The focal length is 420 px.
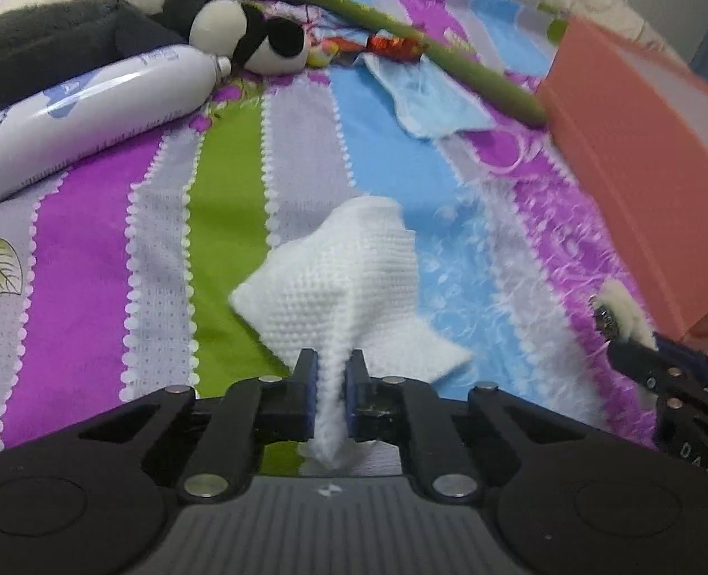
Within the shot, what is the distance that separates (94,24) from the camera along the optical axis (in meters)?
0.25

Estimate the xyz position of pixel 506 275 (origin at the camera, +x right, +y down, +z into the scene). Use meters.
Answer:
(0.096, -0.007, 0.256)

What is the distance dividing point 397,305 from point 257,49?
25.7 cm

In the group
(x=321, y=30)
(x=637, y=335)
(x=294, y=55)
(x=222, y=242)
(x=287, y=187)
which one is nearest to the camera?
(x=637, y=335)

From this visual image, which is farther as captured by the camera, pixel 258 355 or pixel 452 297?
pixel 452 297

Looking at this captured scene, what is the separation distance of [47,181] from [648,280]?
0.43 metres

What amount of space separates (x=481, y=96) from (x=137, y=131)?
0.32 meters

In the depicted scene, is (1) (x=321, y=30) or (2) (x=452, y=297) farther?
(1) (x=321, y=30)

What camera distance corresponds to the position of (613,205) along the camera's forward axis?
11.37 inches

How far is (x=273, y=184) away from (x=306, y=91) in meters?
0.12

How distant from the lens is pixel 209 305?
0.20m

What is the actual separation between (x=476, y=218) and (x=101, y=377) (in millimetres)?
232

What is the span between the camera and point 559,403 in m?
0.21

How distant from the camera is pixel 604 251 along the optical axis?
25.9cm

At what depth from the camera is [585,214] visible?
0.904 ft

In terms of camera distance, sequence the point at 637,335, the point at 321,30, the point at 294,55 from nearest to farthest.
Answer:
the point at 637,335
the point at 294,55
the point at 321,30

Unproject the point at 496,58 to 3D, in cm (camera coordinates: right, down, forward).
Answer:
(18.1, -28.1, 45.1)

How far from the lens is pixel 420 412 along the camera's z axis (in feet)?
0.28

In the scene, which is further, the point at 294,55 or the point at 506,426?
the point at 294,55

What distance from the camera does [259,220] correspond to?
23.4 centimetres

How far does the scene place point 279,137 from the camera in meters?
0.29

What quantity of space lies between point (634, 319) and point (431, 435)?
0.17 meters

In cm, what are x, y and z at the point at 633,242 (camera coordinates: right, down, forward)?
(20.9, -3.0, 26.6)
